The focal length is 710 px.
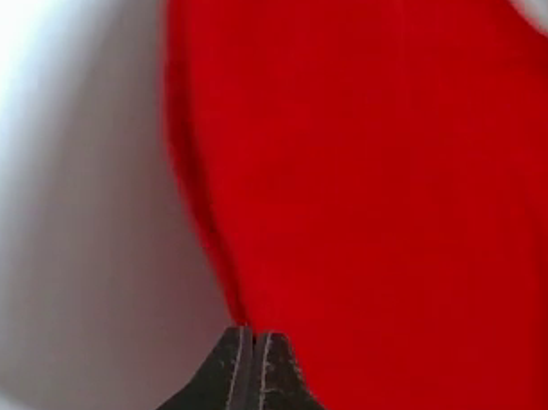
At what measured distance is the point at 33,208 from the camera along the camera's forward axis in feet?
0.924

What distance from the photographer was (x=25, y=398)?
0.264 meters

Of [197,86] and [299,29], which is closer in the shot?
[197,86]

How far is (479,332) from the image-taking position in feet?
1.460

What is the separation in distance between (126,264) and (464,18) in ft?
1.049

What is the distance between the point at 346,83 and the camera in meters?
0.399

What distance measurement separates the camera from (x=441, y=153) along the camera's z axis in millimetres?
447

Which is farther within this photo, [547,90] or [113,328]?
[547,90]

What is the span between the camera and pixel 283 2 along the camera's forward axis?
14.86 inches

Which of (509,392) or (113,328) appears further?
(509,392)

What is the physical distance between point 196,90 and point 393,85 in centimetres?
14.5

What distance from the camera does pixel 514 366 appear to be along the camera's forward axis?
463 mm

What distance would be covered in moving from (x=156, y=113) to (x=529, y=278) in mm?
298

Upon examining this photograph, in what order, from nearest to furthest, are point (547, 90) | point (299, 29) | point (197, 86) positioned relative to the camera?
point (197, 86) → point (299, 29) → point (547, 90)

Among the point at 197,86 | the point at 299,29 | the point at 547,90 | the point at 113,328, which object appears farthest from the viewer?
the point at 547,90

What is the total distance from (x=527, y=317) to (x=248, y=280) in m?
0.244

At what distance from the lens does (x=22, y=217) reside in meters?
0.278

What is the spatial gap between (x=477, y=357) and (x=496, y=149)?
5.81 inches

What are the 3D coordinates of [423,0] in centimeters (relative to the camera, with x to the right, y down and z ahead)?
(9.9, -13.3, 47.4)

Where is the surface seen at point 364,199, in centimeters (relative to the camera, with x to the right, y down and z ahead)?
(5.1, -0.2, 39.6)

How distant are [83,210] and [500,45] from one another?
0.357 metres

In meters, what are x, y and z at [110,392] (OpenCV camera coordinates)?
(-0.068, 0.078, 0.286)

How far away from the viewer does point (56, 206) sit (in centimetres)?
28.8
